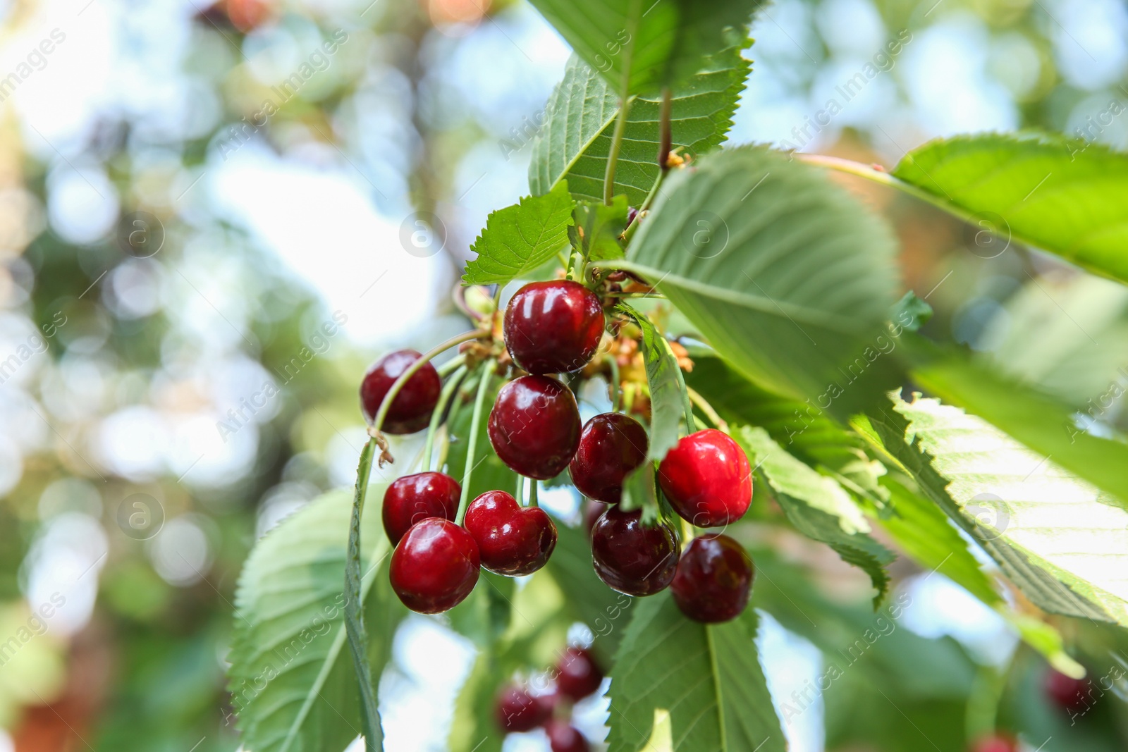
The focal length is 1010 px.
Could you check if the small leaf seen at (817, 507) is closer to the camera than 6 inches? Return a boolean. False
Which is closest to the camera between the red cherry seen at (535, 426) and the green leaf seen at (776, 274)? Answer in a sentence. When the red cherry seen at (535, 426) and the green leaf seen at (776, 274) are compared by distance to the camera, the closer is the green leaf.
Looking at this photo, is the spot at pixel (706, 459) farther from the camera than the spot at pixel (782, 435)? Return a boolean. False
the depth at the cluster of cherries seen at (544, 456)? Roughly is fine. Answer in a sentence. Along the camera's viewing axis, the cluster of cherries seen at (544, 456) is 9 inches out.
how far is the small leaf seen at (817, 507) from the red cherry seen at (535, 426) in real life
Roughly is fine. Answer in a sentence. The Euclidean distance from the red cherry seen at (535, 426) to the small leaf seen at (817, 507) measures 3 inches.
